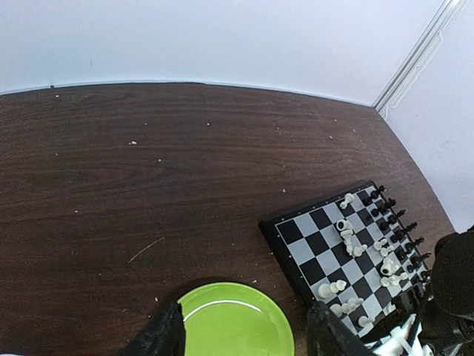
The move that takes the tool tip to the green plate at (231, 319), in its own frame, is 1.6 centimeters left, 15.8 centimeters down and 10.8 centimeters forward.
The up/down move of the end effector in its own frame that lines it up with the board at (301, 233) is 11.6 centimeters down.
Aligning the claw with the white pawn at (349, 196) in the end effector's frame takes 17.4 centimeters right and 9.4 centimeters down.
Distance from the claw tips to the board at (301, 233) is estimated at 26.1 centimeters.
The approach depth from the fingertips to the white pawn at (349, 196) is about 29.0 centimeters.
